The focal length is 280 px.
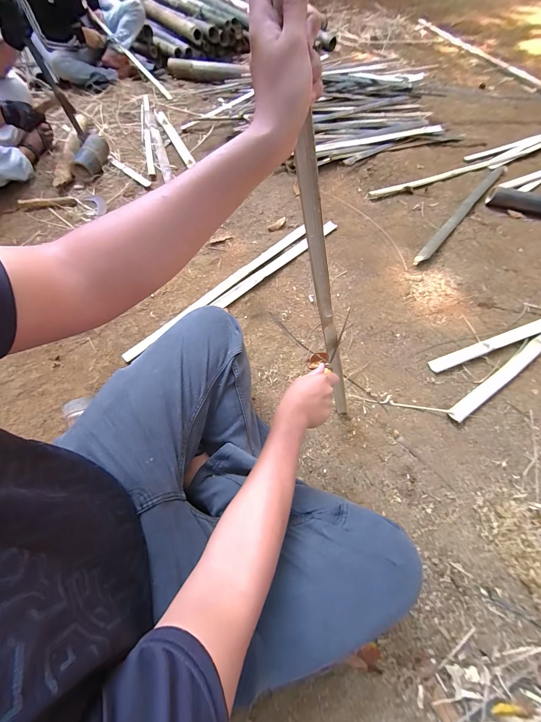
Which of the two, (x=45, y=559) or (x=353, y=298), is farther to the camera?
(x=353, y=298)

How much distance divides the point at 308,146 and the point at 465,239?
104.2 centimetres

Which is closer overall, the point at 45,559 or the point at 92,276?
the point at 45,559

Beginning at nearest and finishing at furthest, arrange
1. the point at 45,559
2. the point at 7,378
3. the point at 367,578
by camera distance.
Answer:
the point at 45,559 < the point at 367,578 < the point at 7,378

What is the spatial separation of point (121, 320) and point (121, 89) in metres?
1.889

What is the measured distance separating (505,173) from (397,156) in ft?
1.665

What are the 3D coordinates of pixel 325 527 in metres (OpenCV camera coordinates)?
(0.077, 0.240, 0.410)

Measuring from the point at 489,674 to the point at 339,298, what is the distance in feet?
2.859

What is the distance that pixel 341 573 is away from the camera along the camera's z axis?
1.192 ft

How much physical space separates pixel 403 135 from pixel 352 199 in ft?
2.026

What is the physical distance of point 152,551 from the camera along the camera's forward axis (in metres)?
0.376

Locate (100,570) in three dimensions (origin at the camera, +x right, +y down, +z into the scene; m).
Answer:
(-0.169, 0.208, 0.273)

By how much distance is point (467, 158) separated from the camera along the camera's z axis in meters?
1.431

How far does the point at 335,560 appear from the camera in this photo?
37.3 centimetres

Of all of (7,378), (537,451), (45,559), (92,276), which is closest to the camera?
(45,559)

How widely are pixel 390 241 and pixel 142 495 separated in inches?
44.31

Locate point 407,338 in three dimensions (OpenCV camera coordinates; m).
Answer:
(0.406, -0.068, 0.851)

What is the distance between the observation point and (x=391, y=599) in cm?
35.5

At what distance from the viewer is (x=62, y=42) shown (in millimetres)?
1632

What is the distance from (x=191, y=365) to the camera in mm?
517

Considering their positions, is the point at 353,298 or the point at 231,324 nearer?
the point at 231,324

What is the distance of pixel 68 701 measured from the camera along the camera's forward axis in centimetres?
15.2

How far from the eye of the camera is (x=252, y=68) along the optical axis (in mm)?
276
